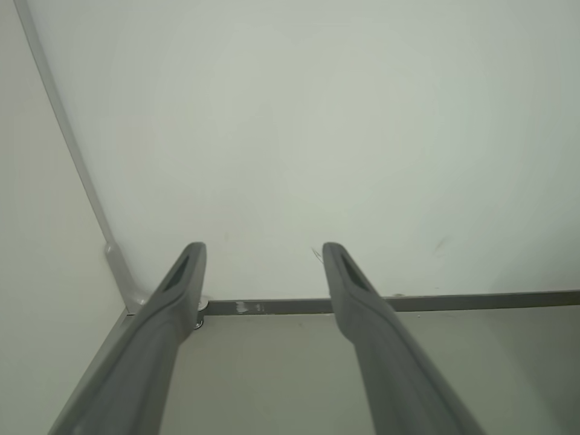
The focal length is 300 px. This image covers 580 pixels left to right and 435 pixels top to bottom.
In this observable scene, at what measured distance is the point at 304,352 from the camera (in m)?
0.65

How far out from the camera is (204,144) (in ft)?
1.94

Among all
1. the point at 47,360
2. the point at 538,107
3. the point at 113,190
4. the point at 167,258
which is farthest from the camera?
the point at 167,258

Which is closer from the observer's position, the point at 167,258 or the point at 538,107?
the point at 538,107

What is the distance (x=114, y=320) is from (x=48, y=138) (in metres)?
0.42

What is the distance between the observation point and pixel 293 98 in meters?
0.55

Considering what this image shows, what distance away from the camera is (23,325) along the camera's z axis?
17.06 inches

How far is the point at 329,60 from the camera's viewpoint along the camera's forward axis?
0.52m

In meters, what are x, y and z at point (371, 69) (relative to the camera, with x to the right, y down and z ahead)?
(0.142, -0.260, 0.526)

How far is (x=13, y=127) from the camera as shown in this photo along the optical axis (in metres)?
0.46

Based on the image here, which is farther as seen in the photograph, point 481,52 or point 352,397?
point 352,397

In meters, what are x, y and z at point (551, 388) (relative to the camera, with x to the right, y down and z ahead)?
(0.501, 0.327, 0.542)

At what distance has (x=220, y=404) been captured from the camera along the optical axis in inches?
21.55

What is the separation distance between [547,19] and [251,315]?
0.83m

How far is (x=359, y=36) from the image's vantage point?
50.6 centimetres

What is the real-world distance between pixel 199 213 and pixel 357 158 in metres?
0.36

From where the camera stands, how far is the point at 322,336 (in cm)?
69.1

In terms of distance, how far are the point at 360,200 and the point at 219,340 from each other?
1.548 feet

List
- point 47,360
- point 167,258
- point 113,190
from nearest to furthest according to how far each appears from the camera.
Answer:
point 47,360
point 113,190
point 167,258

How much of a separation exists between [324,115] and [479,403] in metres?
0.61

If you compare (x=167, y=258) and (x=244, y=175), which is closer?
(x=244, y=175)

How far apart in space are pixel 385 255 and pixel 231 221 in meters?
0.36

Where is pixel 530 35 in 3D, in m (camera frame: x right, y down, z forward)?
(0.397, -0.302, 0.493)
